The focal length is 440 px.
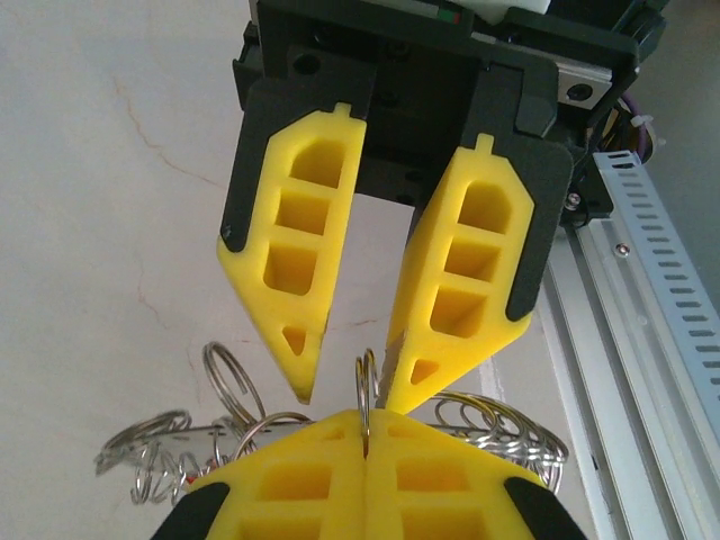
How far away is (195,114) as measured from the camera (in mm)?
376

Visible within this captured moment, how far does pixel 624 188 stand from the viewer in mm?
361

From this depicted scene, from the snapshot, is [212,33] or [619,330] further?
[212,33]

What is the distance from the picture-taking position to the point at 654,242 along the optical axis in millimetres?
334

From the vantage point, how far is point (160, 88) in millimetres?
389

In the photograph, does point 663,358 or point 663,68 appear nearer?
point 663,358

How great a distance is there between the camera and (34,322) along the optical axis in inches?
10.80

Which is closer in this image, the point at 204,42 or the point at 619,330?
the point at 619,330

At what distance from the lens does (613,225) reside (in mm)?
341

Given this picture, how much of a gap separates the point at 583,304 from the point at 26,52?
52.2cm

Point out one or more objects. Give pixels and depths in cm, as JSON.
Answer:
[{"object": "slotted aluminium rail", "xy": [657, 305], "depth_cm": 30.7}]

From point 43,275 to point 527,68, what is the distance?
1.042 feet

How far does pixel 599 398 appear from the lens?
0.895 feet

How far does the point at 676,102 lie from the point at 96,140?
527 mm

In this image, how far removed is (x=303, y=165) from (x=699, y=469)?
0.295 meters

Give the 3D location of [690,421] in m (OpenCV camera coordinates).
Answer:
(0.202, 0.093, 0.268)

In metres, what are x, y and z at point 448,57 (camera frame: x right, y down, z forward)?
(0.020, -0.048, 0.101)

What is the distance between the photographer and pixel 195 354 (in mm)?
270
